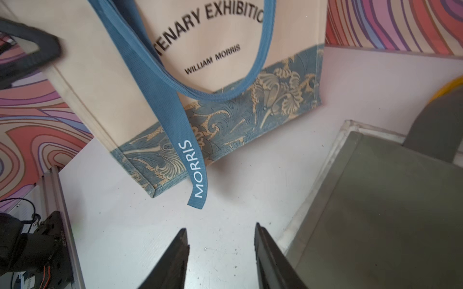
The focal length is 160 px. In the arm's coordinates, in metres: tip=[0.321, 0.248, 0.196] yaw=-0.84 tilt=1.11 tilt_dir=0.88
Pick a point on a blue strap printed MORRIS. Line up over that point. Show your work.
Blue strap printed MORRIS: at (195, 170)
Where the gripper would land: (261, 256)
Error right in the image ≈ -0.073 m
Error up in the image ≈ 0.096 m
Image right, in the arm's axes = (cos(yaw), sin(yaw)) = (cos(-0.84), sin(-0.84)) = (0.667, -0.745)
Image up, in the arm's axes = (-sin(yaw), cos(yaw)) = (0.745, 0.667)
Move = error right × image right + error up × image up = -0.073 × (0.667, -0.745) + 0.096 × (0.745, 0.667) = (0.023, 0.118) m
Goal = tip + move = (0.321, 0.248) + (0.023, 0.118) = (0.344, 0.366) m
Distance to move = √(0.023² + 0.118²) = 0.120 m
Lined up already (within 0.02 m)? 0.120 ≥ 0.02, so no
